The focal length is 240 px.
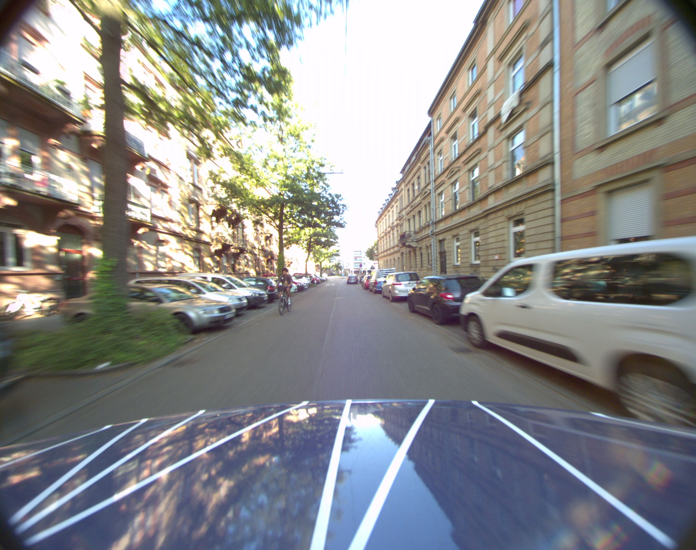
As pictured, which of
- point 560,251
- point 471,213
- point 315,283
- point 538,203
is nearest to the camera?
point 560,251

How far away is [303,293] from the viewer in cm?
2339

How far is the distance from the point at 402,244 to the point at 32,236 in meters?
25.7

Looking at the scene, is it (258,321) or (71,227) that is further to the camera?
(71,227)

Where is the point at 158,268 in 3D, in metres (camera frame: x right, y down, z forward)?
(-12.47, -0.61, 15.97)

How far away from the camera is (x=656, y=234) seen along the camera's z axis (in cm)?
616

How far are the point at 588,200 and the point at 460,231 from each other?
8518mm

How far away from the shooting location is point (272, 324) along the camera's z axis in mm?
8883

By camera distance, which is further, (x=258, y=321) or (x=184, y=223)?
(x=184, y=223)

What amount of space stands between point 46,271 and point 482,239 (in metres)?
20.2

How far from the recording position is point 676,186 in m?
5.80

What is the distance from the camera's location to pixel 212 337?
7.11 metres

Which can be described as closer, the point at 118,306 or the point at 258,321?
the point at 118,306

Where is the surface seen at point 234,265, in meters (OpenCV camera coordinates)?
(-13.02, -1.41, 27.67)

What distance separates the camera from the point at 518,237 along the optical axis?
1222 cm

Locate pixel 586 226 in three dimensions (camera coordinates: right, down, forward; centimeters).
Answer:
(773, -166, 798)

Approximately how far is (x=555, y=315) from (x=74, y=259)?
1781cm

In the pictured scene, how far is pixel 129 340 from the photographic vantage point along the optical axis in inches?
197

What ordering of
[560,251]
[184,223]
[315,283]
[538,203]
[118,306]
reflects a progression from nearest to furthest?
[118,306], [560,251], [538,203], [184,223], [315,283]

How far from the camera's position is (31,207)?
9.38 m

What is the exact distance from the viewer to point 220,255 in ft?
78.9

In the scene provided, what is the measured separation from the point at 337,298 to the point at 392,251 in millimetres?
22438

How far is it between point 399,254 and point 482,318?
99.0 feet
